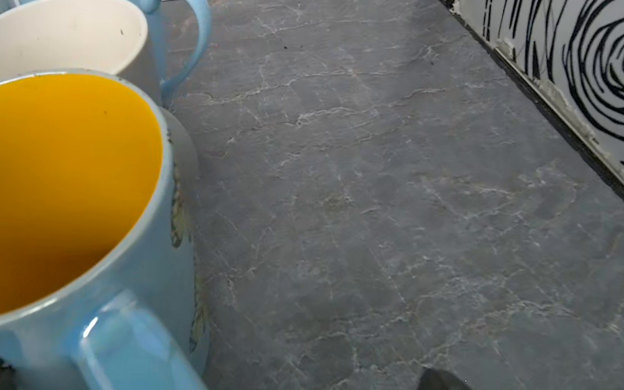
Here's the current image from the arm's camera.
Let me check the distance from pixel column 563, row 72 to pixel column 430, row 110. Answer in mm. about 140 mm
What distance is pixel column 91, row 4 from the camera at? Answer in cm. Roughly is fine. about 16 cm
